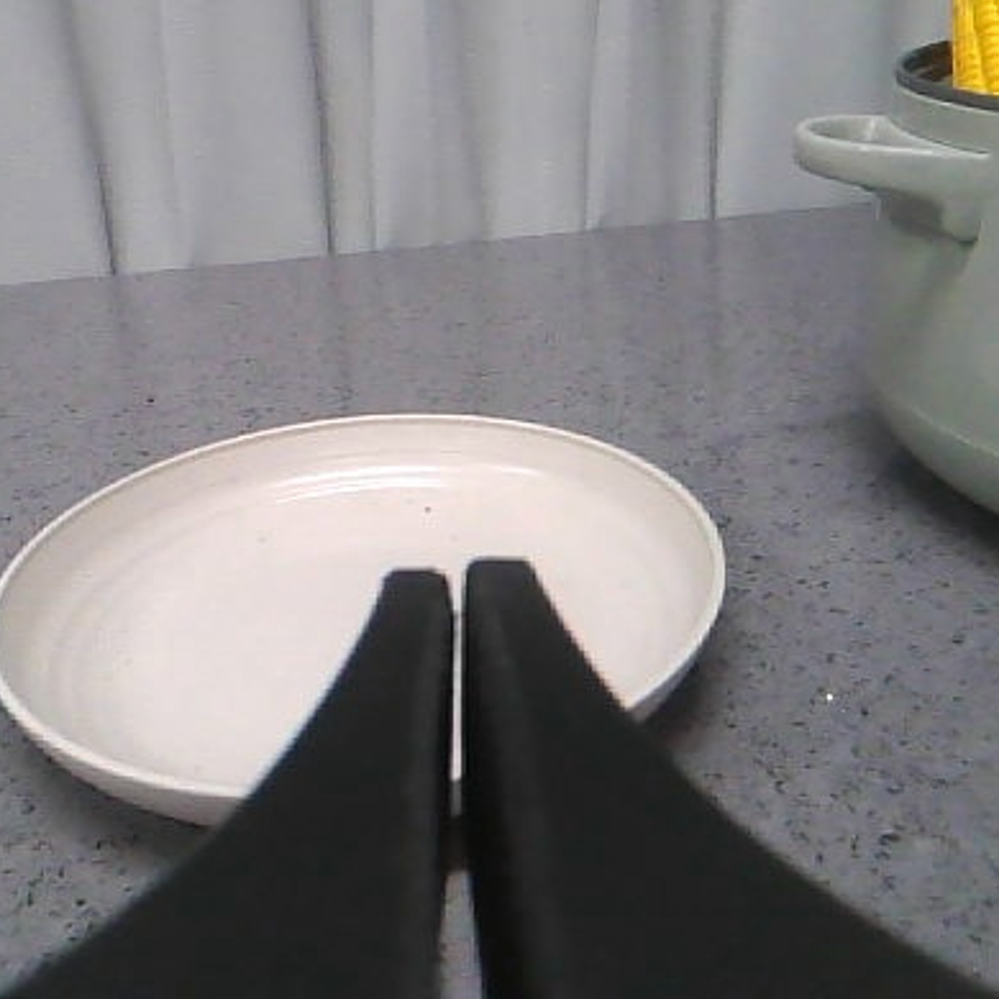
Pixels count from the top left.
- how far left-right is the cream plate at pixel (170, 628) relative to the hand
Report lengths in cm. Number only. Count right as positive.
= -7.5
- What's the approach distance from the fingertips to the cream plate at pixel (170, 628), in cm? Number only.
= 20.2
